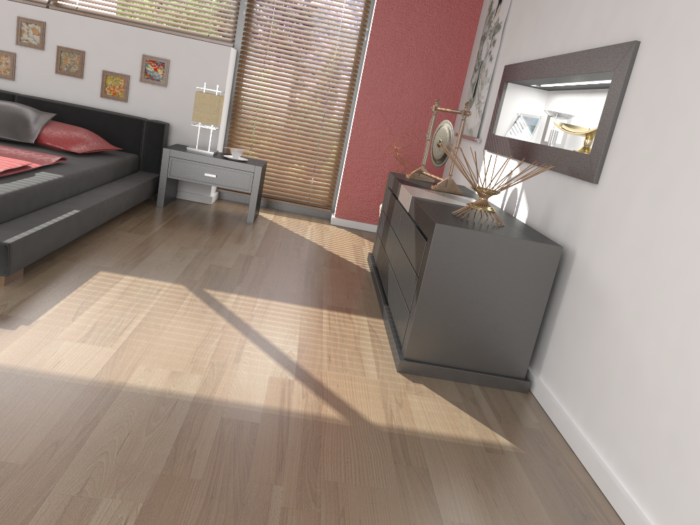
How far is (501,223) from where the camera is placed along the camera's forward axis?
8.25ft

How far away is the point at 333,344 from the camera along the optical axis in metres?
2.52

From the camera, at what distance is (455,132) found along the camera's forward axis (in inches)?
182

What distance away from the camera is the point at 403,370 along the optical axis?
239 centimetres

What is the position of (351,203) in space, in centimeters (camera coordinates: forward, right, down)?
(496, 1, -48)

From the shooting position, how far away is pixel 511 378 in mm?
2420

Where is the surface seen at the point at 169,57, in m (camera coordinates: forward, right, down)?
(4.52, -1.35, -1.53)

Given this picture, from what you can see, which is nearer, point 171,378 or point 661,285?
point 661,285

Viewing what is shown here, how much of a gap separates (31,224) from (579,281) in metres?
2.31

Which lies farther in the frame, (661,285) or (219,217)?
(219,217)

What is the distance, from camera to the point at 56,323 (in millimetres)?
2202

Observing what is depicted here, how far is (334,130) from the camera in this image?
16.3 ft

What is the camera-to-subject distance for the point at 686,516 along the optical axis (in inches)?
58.4

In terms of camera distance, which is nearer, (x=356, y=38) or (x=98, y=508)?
(x=98, y=508)

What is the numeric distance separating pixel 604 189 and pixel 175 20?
3753 mm

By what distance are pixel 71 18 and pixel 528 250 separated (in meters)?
3.85

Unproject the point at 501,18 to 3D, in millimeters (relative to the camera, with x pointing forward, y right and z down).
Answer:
(3934, 983, -1581)

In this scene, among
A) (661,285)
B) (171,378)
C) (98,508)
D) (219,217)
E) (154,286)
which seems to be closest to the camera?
(98,508)

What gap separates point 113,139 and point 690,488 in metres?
4.21

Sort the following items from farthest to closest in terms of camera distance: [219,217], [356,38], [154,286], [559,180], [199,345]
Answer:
[356,38], [219,217], [154,286], [559,180], [199,345]

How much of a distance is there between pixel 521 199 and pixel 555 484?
157 centimetres

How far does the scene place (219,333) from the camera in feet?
7.88

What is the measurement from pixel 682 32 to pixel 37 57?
4310 mm
